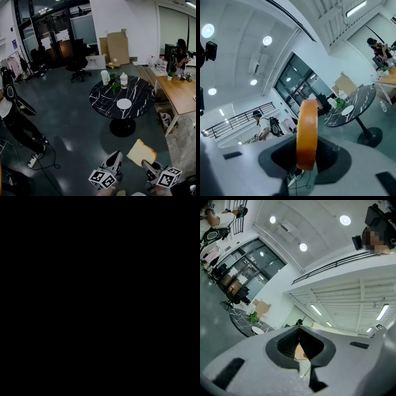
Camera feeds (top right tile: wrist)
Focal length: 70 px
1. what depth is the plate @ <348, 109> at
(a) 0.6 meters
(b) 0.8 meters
a
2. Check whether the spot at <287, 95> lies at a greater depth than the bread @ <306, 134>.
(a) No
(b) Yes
b
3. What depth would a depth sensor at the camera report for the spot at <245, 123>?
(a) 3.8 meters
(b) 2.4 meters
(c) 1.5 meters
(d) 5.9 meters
a
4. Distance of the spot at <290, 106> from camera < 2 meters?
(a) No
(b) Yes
a
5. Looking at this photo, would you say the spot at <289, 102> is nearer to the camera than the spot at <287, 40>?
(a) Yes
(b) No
b
